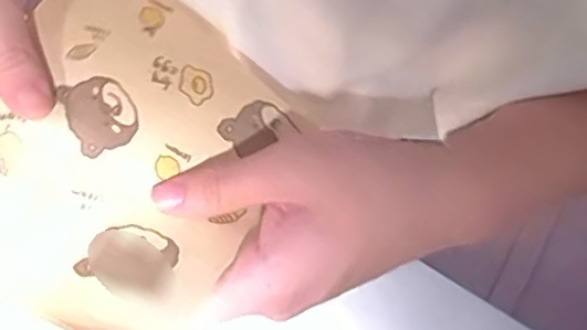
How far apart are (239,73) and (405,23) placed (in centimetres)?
7.6

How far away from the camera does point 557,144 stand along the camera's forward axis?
272mm

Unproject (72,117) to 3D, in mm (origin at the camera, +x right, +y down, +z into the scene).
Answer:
(-93, -20, 266)

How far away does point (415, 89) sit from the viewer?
1.201ft

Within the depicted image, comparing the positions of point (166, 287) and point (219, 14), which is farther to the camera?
point (219, 14)

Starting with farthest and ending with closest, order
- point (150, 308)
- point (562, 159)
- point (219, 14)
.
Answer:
point (219, 14)
point (562, 159)
point (150, 308)

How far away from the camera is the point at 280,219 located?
0.258 m

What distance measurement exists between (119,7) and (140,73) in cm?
3.6

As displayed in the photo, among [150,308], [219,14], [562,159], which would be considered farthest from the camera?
[219,14]

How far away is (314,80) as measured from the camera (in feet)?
1.115

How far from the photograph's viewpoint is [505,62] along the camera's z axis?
0.297 metres

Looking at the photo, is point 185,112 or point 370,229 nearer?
point 370,229

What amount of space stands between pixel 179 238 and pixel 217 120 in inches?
2.23

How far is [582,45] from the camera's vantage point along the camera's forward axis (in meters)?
0.262

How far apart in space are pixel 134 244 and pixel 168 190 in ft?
0.087

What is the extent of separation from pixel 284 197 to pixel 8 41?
0.127 metres

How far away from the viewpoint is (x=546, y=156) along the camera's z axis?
0.272m

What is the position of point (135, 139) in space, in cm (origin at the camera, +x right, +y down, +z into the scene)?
(-6.8, -1.1, 27.6)

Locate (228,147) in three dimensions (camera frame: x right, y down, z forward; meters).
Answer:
(-0.029, -0.008, 0.293)

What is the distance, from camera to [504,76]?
299mm

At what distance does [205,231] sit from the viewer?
0.890 ft

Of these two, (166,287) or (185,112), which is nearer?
(166,287)

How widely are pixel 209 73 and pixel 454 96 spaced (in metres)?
0.119
